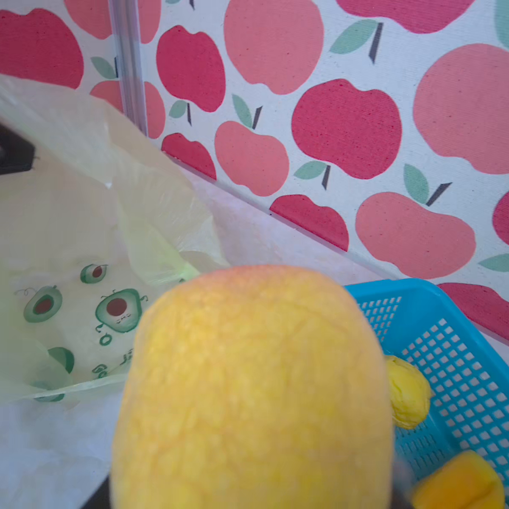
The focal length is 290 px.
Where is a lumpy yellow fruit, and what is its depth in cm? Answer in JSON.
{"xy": [464, 485], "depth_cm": 27.5}
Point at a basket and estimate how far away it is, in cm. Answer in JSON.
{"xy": [487, 414], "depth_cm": 30.9}
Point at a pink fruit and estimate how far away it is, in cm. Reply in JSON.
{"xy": [504, 110], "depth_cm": 36.4}
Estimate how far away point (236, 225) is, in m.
0.56
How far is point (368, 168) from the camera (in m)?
0.49
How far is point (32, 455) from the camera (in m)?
0.28
